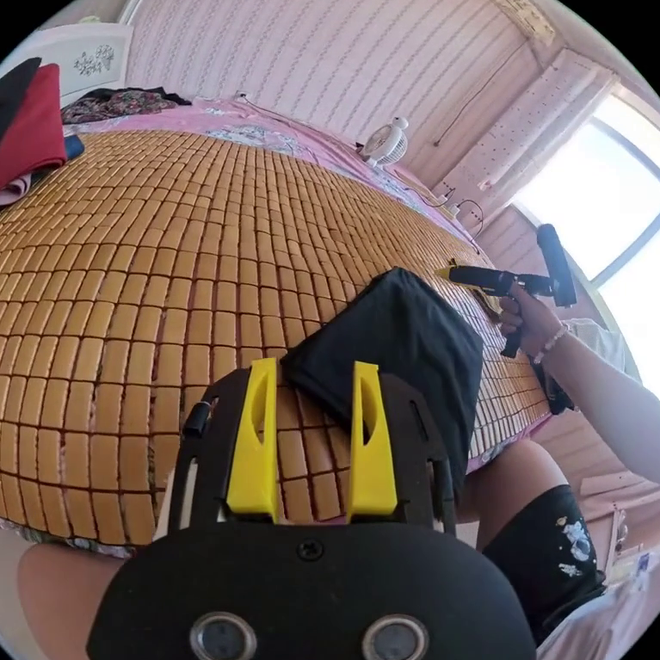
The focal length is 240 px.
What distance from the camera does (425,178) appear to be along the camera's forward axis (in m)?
1.832

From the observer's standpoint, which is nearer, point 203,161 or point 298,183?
point 203,161

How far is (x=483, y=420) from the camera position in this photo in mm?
328

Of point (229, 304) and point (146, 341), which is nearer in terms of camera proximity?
point (146, 341)

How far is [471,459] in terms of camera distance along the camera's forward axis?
28.2cm

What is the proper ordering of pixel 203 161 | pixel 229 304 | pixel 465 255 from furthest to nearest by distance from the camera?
1. pixel 465 255
2. pixel 203 161
3. pixel 229 304

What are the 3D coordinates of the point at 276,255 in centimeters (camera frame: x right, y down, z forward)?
(-7.2, -10.3, 32.0)

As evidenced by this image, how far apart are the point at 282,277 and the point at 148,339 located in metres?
0.172

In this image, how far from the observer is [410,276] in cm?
43.3

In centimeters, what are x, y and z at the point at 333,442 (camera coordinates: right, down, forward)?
(0.4, 10.0, 20.1)

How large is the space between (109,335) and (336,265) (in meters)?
0.312

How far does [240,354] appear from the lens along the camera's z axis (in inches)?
8.35

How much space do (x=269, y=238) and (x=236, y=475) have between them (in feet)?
1.095

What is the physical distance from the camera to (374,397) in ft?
0.307

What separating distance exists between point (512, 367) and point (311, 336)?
1.815 ft

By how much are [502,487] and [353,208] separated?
0.672m

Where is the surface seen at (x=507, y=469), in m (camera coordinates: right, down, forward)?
(0.323, 0.237, 0.316)

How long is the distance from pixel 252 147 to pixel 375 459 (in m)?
0.813

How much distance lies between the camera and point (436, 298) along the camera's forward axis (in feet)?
1.420

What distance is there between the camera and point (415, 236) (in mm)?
671

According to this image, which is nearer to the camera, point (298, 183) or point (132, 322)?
point (132, 322)

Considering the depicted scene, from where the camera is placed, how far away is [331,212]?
0.496 meters

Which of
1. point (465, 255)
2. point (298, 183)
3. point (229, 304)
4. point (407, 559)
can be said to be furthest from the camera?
point (465, 255)
